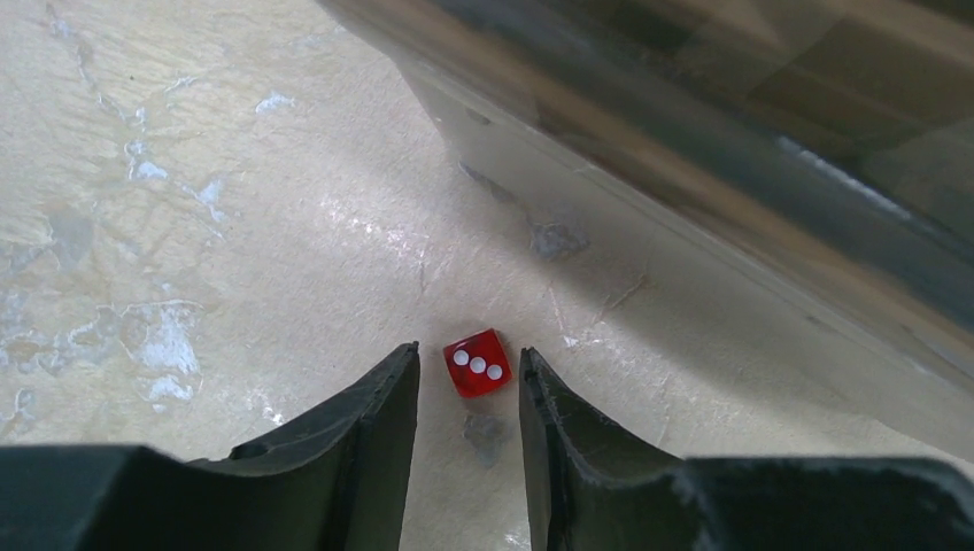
How far back from the lens is the small red die? Round it. Tell me briefly. I'd estimate 16 cm.
